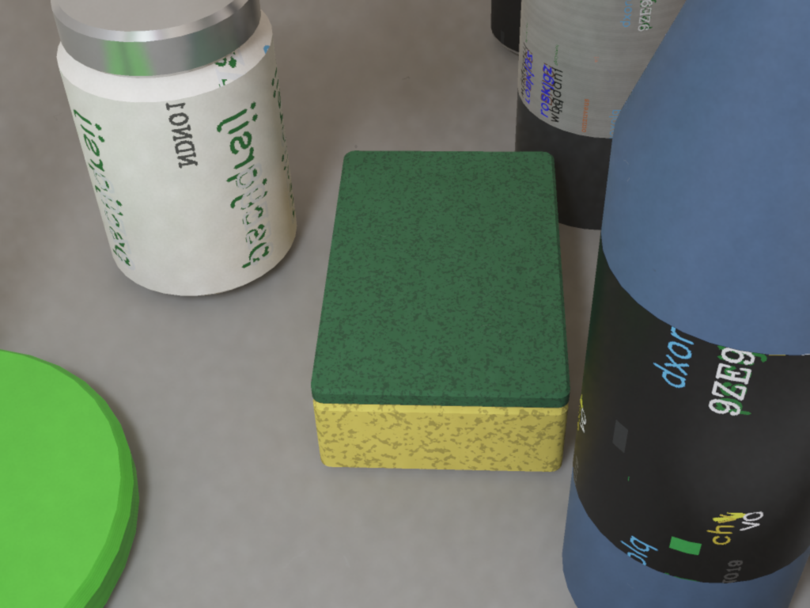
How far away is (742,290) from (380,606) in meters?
0.147

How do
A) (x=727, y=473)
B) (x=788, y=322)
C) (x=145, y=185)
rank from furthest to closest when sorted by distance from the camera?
(x=145, y=185)
(x=727, y=473)
(x=788, y=322)

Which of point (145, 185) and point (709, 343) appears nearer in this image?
point (709, 343)

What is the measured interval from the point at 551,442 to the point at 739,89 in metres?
0.154

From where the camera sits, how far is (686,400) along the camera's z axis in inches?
8.48

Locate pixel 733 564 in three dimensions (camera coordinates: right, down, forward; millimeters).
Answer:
(72, 57, 247)

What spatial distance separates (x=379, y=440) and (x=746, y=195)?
15.8 cm

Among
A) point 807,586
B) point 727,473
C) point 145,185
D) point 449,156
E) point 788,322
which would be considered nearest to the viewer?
point 788,322

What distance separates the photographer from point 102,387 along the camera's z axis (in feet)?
1.160

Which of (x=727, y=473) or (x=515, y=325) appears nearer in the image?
(x=727, y=473)

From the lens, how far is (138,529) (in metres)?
0.315

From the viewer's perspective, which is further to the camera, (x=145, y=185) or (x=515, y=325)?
(x=145, y=185)

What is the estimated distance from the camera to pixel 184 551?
310 mm

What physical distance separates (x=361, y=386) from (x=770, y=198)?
147 mm

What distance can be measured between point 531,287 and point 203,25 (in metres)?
0.119

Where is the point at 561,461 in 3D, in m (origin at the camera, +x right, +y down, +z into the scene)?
(0.045, 0.045, 0.322)

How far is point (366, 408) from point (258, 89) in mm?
103

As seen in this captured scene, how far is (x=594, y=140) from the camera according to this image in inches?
14.68

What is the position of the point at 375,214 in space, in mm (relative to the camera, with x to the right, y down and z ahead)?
(-9, -28, 355)

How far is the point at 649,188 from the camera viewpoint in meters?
0.195

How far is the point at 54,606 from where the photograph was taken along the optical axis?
28.3cm

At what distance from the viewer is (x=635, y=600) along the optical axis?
0.268 meters

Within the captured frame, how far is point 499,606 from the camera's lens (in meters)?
0.295
